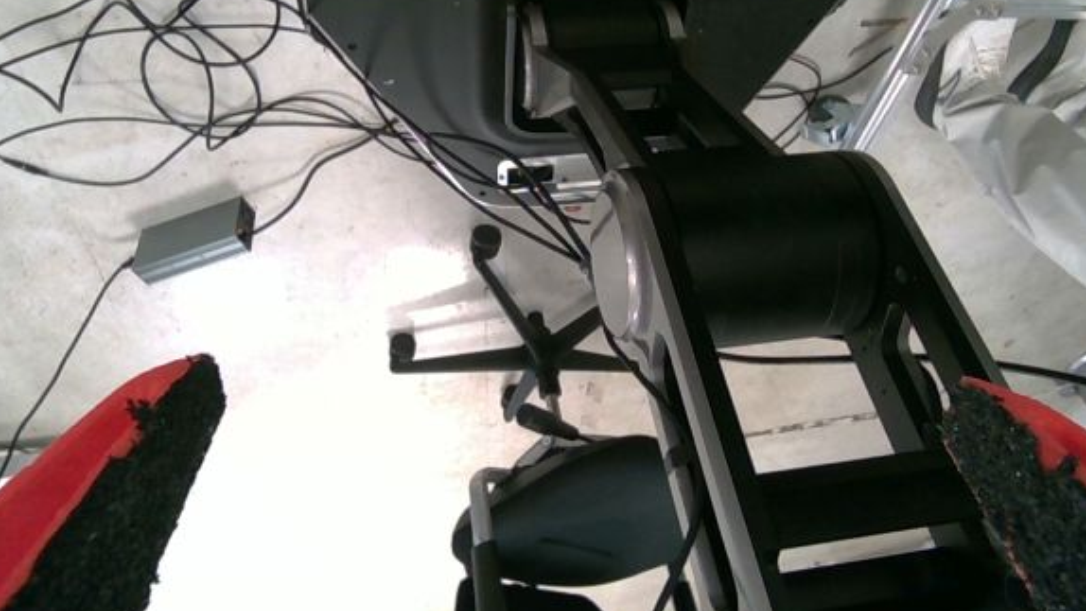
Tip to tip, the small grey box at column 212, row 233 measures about 0.22 m.
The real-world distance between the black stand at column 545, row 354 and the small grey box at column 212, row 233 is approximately 0.72 m.
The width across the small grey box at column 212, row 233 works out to 0.10 m.
